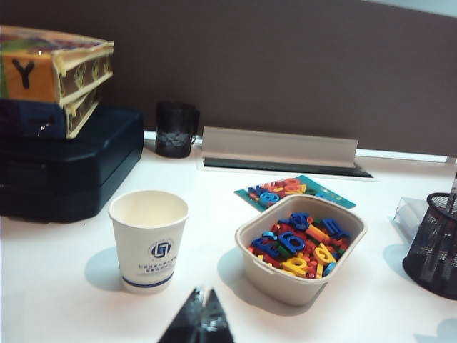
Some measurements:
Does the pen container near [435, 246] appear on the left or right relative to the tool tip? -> right
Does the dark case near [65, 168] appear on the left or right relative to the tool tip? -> left
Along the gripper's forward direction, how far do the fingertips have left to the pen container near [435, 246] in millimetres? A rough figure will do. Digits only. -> 230
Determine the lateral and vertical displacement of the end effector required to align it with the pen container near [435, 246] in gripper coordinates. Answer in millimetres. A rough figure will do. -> right: 243, down: 183
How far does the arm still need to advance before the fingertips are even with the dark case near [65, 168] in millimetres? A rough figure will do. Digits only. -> 273
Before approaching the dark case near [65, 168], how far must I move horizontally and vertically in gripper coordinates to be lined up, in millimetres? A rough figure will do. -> left: 193, down: 103
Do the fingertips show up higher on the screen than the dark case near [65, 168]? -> no
